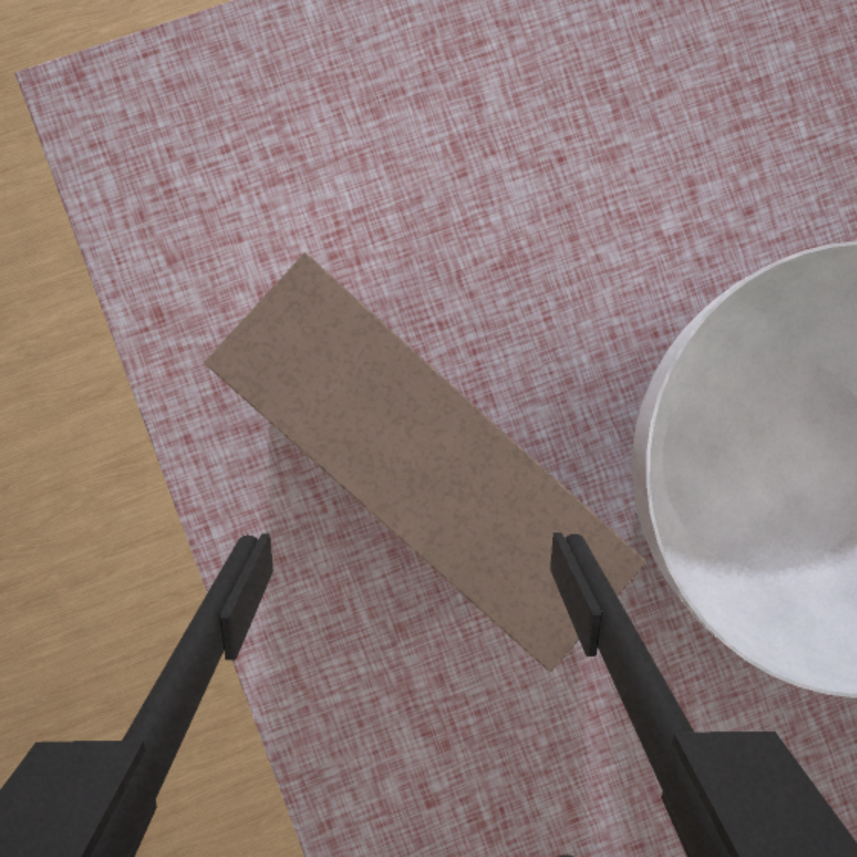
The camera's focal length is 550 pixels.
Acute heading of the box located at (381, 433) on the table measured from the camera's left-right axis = 42 deg
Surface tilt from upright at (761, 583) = 48 deg
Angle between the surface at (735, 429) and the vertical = 90 deg
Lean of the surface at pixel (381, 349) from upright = 90 deg
